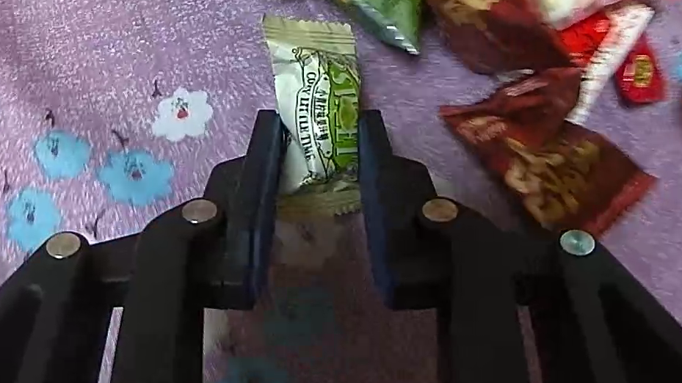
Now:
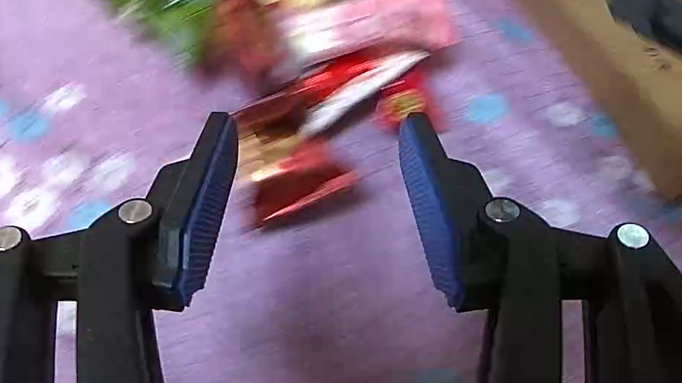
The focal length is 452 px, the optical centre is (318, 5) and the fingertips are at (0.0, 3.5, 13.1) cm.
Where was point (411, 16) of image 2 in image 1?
out of view
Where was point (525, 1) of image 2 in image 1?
out of view
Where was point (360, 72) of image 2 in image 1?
[603, 34]
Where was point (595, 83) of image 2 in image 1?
out of view
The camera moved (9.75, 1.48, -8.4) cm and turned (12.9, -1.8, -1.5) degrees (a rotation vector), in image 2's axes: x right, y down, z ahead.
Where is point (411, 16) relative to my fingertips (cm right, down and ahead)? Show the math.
Same point in image 1: out of view, so can't triangulate
Depth ≈ 23.5 cm
Right of the camera = (x - centre x) * depth / focal length = (411 - 318) * 23.5 / 452 = 4.8 cm
Down from the camera = (y - centre y) * depth / focal length = (16 - 5) * 23.5 / 452 = 0.6 cm
From the fingertips = (right, down, depth) - fingertips = (4.8, 0.6, 23.5) - (0.0, 3.5, 13.1) = (4.8, -2.9, 10.4) cm
Would closing now pinch that exact spot? no
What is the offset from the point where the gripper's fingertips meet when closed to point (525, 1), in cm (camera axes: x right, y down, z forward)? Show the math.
Same point in image 1: out of view, so can't triangulate
Depth ≈ 29.9 cm
Right of the camera ≈ 14.8 cm
Down from the camera ≈ -0.3 cm
From the fingertips = (right, down, depth) - fingertips = (14.8, -0.3, 29.9) - (0.0, 3.5, 13.1) = (14.8, -3.8, 16.8) cm
Would closing now pinch that exact spot? no
